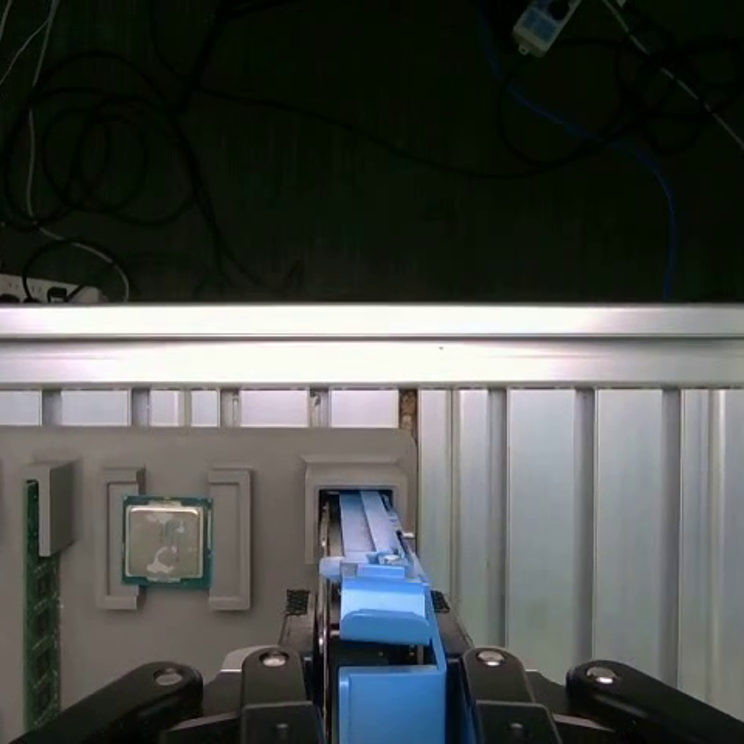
Q1. If the camera were level and pointing due north, would the grey fixture tray at <177, 450> be toward the east or west?
A1. west

Q2. To centre the processor chip at <165, 544> in the shot, which way should the camera pan, right or left?
A2. left

Q3. To drag the grey fixture tray at <177, 450> toward the middle of the image, which side of it do you hold, left or right?
A3. right

Q4. Which side should I shove the processor chip at <165, 544> from, right or left, so it slides out of the frame across the more distant side edge?
A4. left

